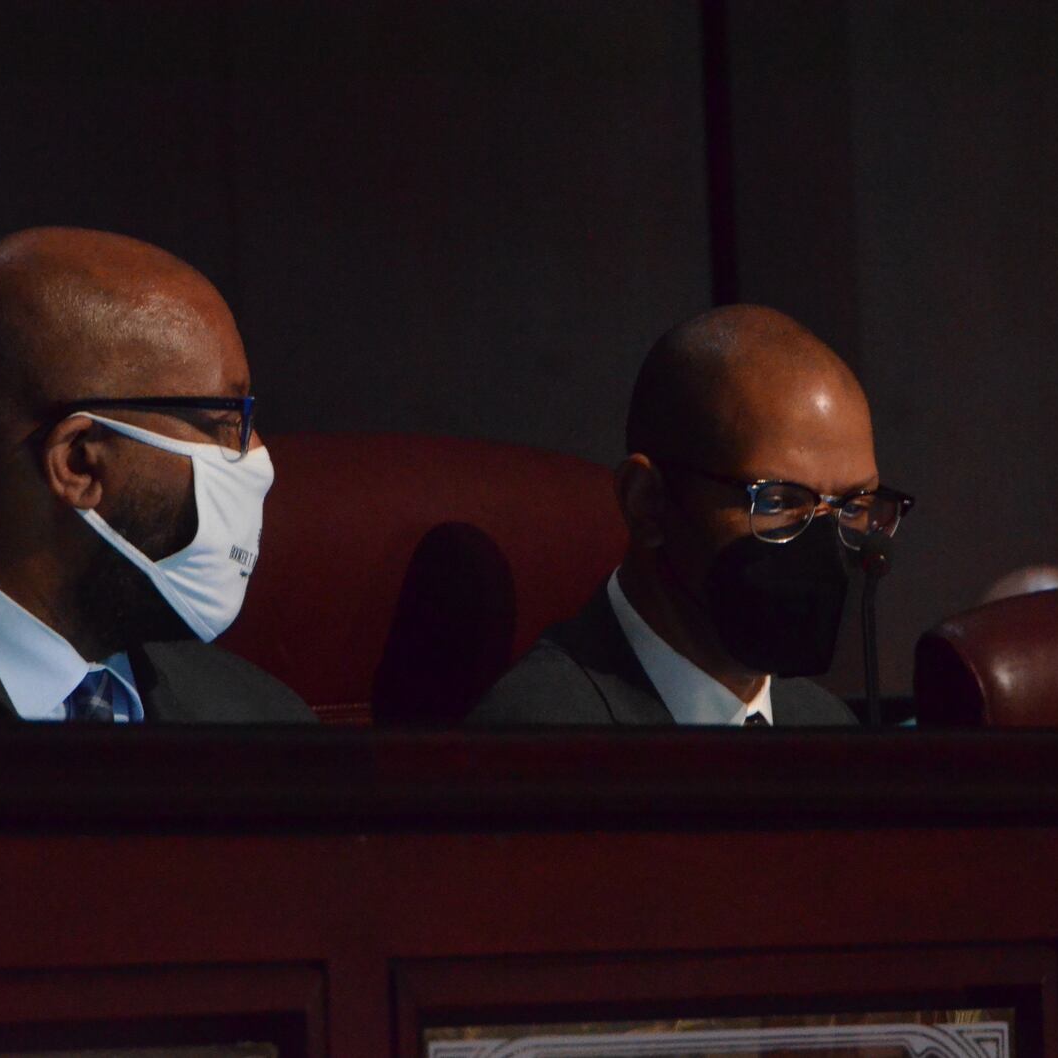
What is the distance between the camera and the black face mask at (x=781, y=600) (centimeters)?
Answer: Roughly 182.7 centimeters
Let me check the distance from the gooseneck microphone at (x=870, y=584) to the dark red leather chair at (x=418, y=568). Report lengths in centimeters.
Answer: Roughly 32.0 centimeters
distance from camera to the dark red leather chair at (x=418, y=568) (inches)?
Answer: Roughly 78.9 inches
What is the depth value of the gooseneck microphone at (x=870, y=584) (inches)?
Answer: Roughly 73.1 inches
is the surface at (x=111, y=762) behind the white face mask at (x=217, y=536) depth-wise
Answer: No
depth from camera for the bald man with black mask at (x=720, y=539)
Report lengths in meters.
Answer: Roughly 1.854 meters
